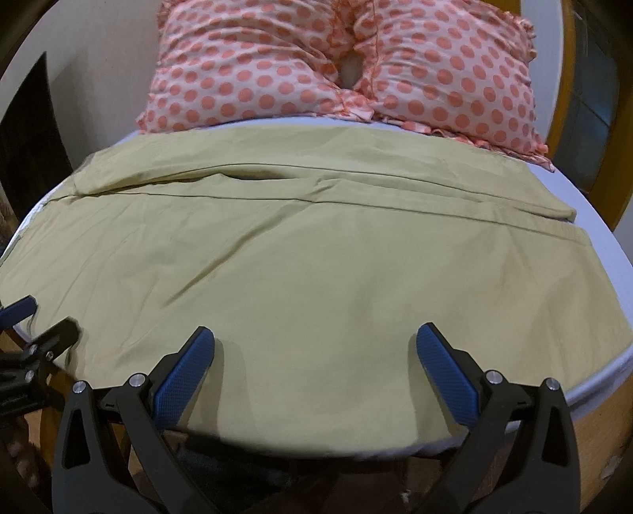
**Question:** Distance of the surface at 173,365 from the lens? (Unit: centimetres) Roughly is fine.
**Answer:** 7cm.

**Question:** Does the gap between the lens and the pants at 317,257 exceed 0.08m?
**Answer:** Yes.

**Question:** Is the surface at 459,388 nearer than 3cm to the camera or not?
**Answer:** No.

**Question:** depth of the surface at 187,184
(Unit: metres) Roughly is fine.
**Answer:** 0.22m.

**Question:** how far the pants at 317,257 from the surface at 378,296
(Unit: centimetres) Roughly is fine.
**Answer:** 4cm.

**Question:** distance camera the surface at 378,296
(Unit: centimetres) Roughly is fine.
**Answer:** 13cm.

